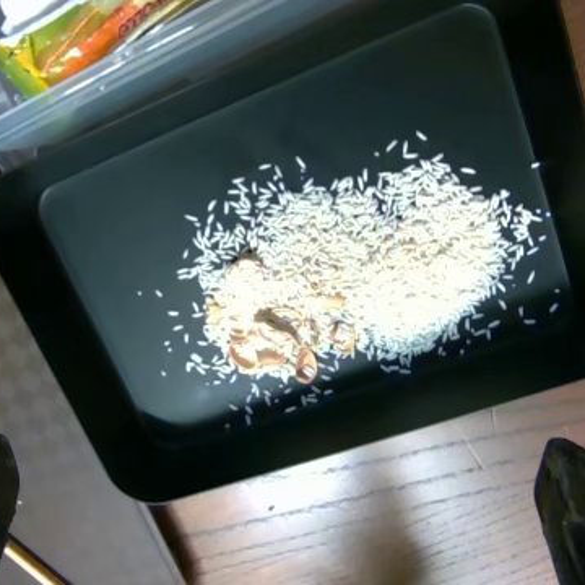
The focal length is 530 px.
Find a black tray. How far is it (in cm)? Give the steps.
Location: (106, 212)
Opposite edges: (249, 53), (366, 442)
Size in pixels = sqrt((366 - 249)^2 + (442 - 53)^2) = 406 px
Physical size ≈ 20.4 cm
Depth = focal length * physical size / size in pixels = 530 * 20.4 / 406 = 26.6 cm
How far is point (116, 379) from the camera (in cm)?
30.6
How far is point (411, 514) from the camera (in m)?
0.317
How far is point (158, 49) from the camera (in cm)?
16.4
